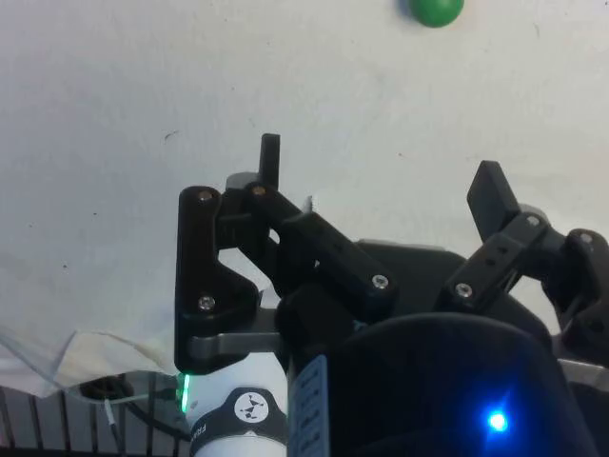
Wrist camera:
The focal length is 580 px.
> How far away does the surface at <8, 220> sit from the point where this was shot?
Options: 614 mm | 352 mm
614 mm
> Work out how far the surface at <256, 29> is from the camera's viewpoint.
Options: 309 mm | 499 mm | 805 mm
499 mm
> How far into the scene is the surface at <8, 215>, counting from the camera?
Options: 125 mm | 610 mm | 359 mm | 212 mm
610 mm
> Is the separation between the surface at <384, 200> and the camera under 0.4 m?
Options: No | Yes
No
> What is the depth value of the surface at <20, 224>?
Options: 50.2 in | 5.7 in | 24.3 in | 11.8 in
24.3 in
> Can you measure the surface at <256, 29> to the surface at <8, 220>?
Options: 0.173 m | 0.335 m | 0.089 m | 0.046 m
0.335 m
